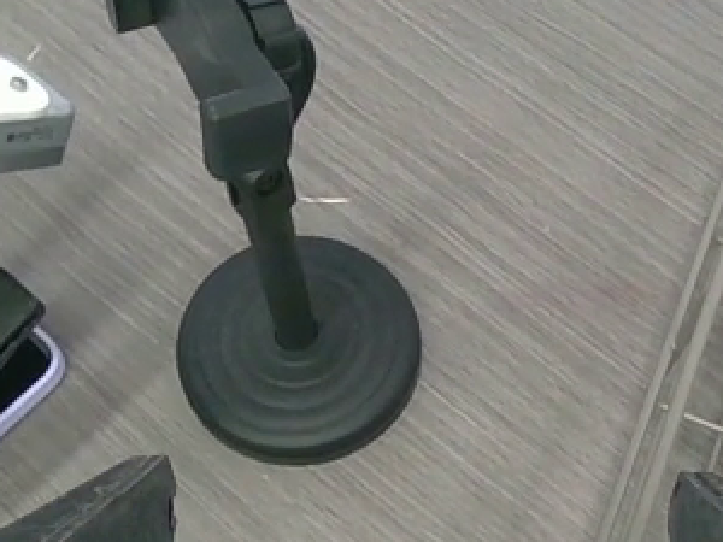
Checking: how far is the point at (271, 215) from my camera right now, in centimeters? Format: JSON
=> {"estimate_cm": 33.1}
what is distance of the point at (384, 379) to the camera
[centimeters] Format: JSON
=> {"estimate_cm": 42.0}
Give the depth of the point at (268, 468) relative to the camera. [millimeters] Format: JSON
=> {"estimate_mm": 419}
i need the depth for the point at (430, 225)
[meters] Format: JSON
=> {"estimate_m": 0.476}
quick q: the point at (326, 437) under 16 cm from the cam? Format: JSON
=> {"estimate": false}
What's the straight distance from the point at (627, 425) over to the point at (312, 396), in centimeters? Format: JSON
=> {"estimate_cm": 14.4}
